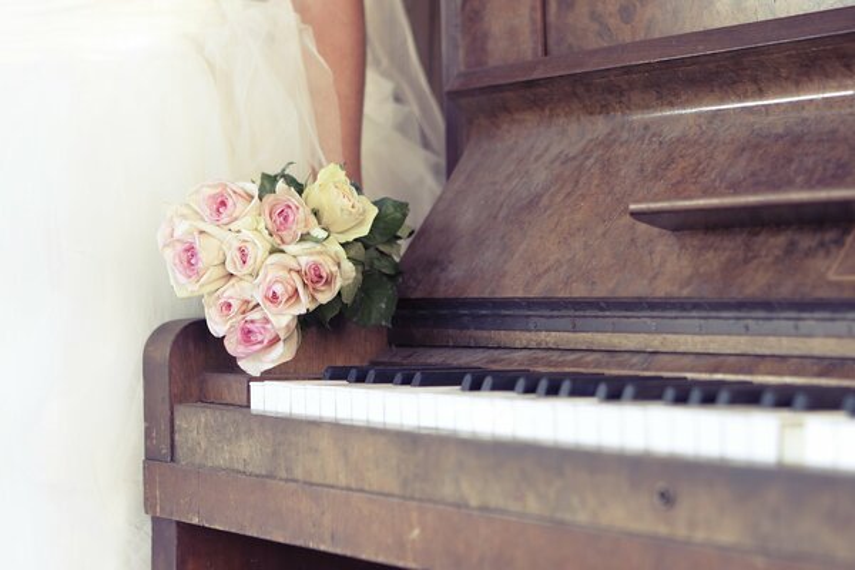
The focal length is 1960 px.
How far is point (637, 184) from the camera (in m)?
1.998
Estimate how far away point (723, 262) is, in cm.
185.3
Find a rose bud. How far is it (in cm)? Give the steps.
Pixel: (339, 204)
Edge pixels: (318, 173), (362, 235)
Size in pixels = sqrt((362 - 318)^2 + (235 - 173)^2) = 76 px
Real size ≈ 8.1 cm
Distance from the camera = focal length * real size / size in pixels = 1960 * 8.1 / 76 = 208.9 cm
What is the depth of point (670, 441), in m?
1.543
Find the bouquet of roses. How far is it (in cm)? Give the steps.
Pixel: (284, 258)
Edge pixels: (167, 267), (398, 250)
Size in pixels = sqrt((398 - 167)^2 + (267 - 250)^2) = 232 px
Real size ≈ 23.8 cm
Distance from the camera = focal length * real size / size in pixels = 1960 * 23.8 / 232 = 201.1 cm
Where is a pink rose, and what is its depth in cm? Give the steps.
Pixel: (261, 342)
Edge pixels: (224, 342), (298, 342)
Size in pixels = 298 - 224 = 74 px
Real size ≈ 7.5 cm
Distance from the camera = focal length * real size / size in pixels = 1960 * 7.5 / 74 = 198.6 cm
